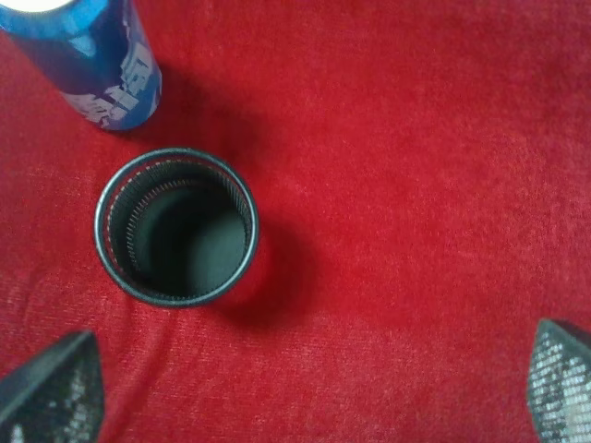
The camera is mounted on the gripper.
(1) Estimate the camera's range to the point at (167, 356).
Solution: It's about 39.2 cm away.
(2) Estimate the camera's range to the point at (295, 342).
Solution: It's about 40.5 cm away.
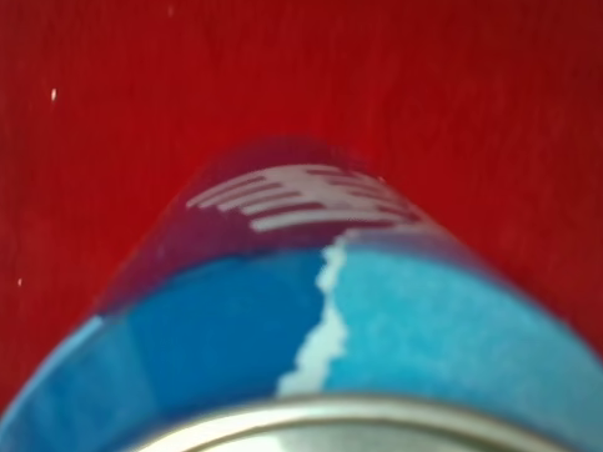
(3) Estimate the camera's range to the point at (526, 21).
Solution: It's about 37.8 cm away.
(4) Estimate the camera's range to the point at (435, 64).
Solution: It's about 37.7 cm away.
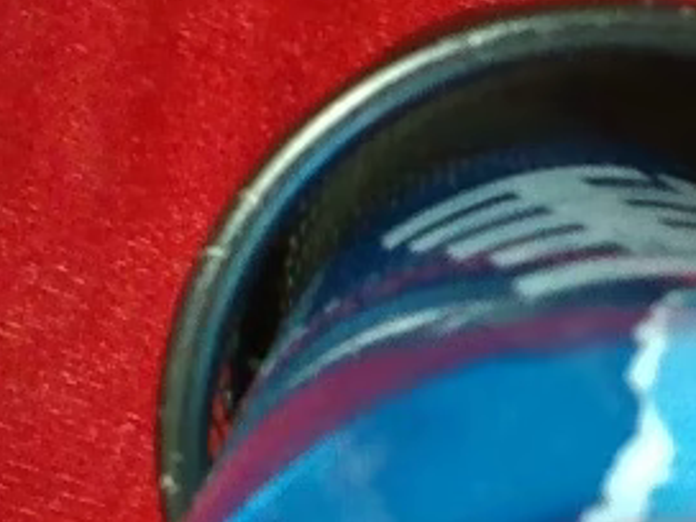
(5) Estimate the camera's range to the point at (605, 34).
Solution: It's about 14.7 cm away.
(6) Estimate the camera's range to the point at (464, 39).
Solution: It's about 14.8 cm away.
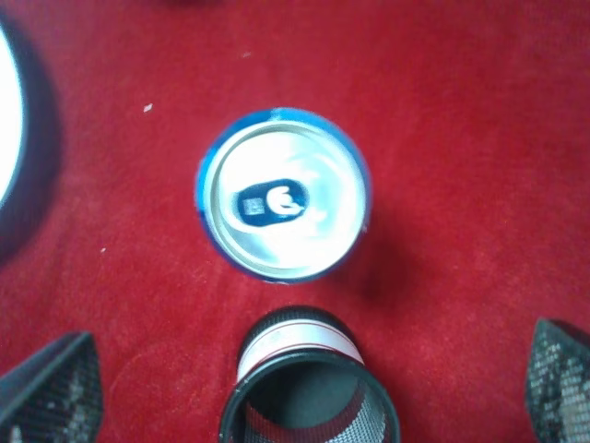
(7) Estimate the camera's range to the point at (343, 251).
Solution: It's about 19.9 cm away.
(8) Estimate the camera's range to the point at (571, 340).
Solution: It's about 9.6 cm away.
